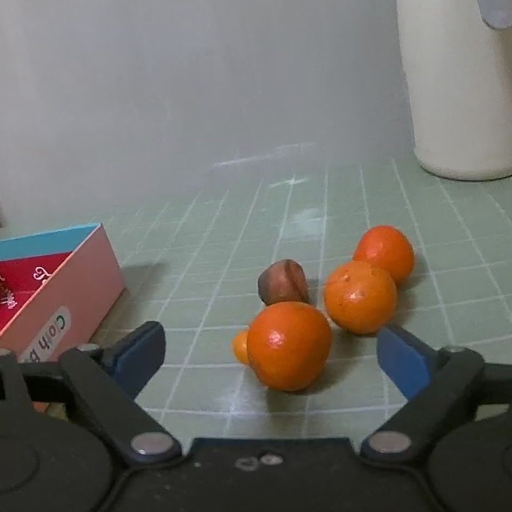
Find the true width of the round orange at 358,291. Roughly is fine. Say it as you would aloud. thirty-nine millimetres
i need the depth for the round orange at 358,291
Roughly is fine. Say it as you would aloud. one hundred ninety-four millimetres
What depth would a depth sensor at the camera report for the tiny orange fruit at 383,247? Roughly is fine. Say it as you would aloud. two hundred twenty-three millimetres
